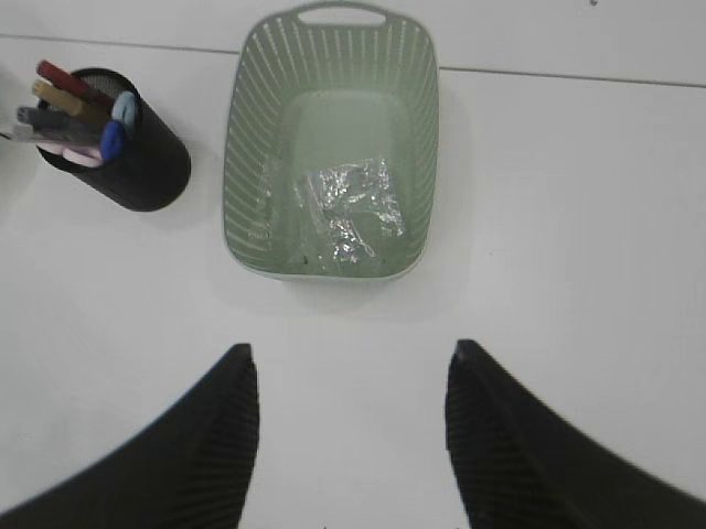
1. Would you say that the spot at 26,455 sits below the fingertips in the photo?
yes
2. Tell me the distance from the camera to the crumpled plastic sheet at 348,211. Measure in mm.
464
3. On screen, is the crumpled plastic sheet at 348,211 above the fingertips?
yes
